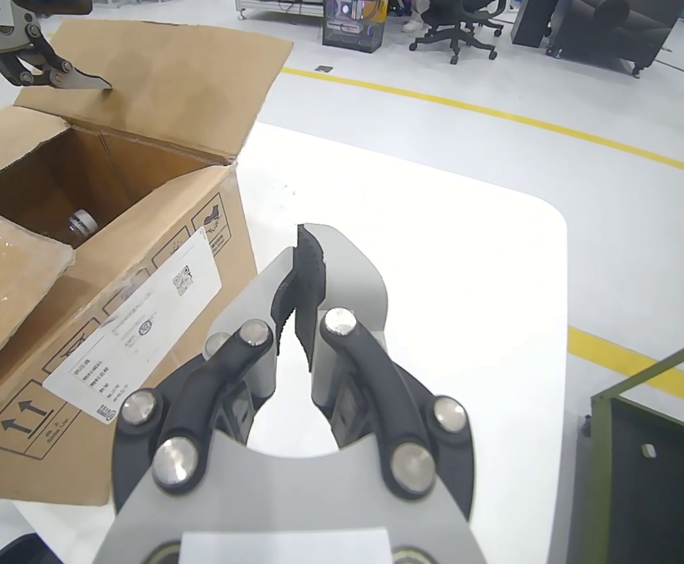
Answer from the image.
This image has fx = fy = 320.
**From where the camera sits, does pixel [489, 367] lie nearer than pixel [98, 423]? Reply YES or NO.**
NO

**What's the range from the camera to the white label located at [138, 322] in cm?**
19.5 cm

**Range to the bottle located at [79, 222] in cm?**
32.0 cm

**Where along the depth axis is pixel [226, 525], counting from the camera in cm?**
5.5 cm

